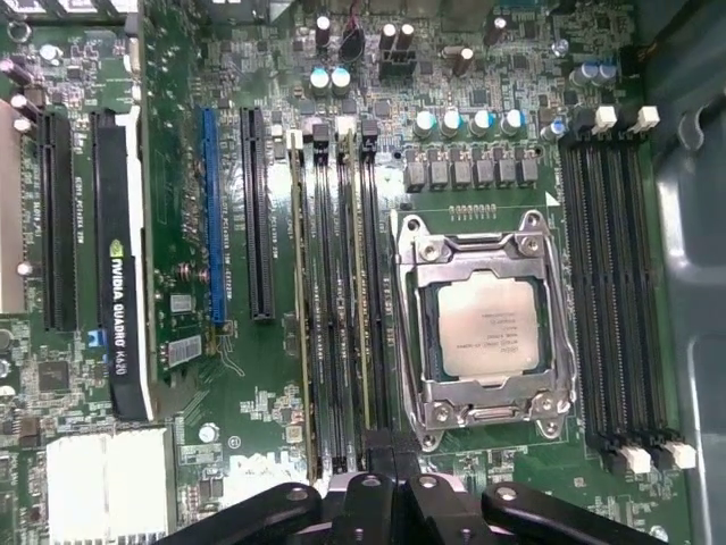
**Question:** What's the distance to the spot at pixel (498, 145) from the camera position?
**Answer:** 207 mm

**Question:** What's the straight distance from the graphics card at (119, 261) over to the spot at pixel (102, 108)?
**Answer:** 108 mm

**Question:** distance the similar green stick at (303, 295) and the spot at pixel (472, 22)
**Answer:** 144 mm

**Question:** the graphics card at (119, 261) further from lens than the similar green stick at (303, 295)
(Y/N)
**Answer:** N

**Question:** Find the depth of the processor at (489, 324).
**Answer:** 194 mm

